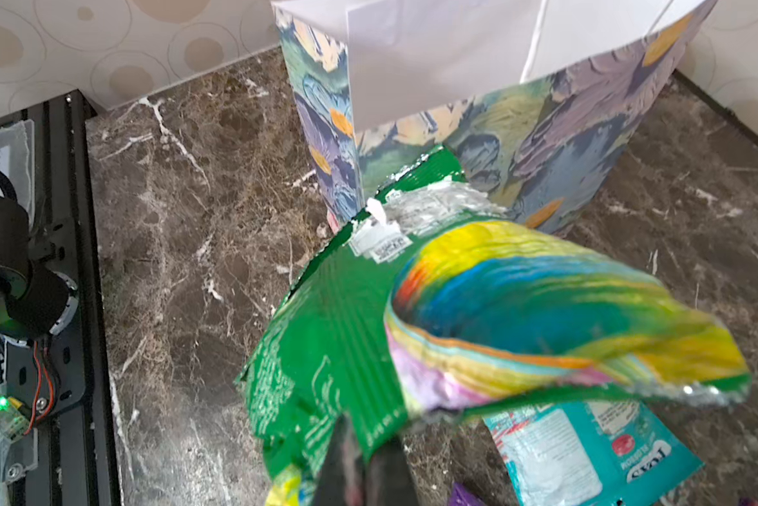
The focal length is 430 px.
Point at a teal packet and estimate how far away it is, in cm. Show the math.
Position in the image: (595, 458)
Endpoints: (516, 490), (666, 428)
Size in the image = √((666 - 516)² + (490 - 428)²) = 162 px
Physical size ≈ 12.6 cm
Depth = focal length × physical size / size in the image = 430 × 12.6 / 162 = 33.4 cm
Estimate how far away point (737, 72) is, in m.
0.51
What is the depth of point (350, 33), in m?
0.25
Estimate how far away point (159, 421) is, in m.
0.38
